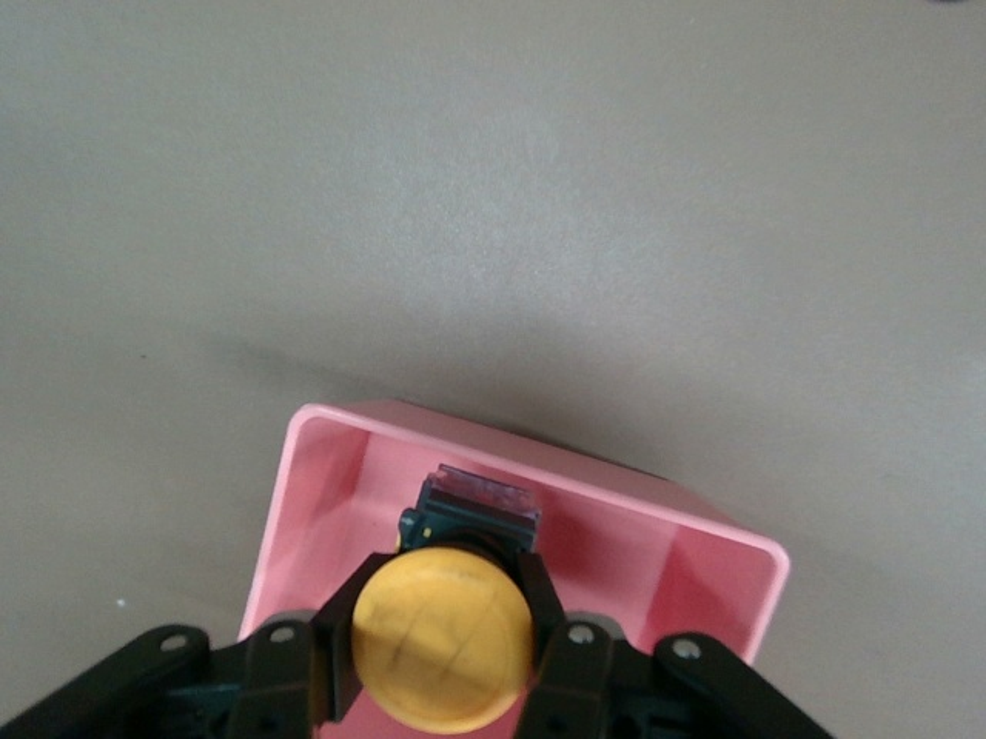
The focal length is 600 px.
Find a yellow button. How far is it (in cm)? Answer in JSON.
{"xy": [442, 631], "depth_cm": 12.2}
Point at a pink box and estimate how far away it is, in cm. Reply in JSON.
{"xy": [638, 553], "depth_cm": 23.8}
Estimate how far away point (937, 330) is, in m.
0.224
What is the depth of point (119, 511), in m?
0.247
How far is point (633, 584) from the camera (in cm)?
23.9
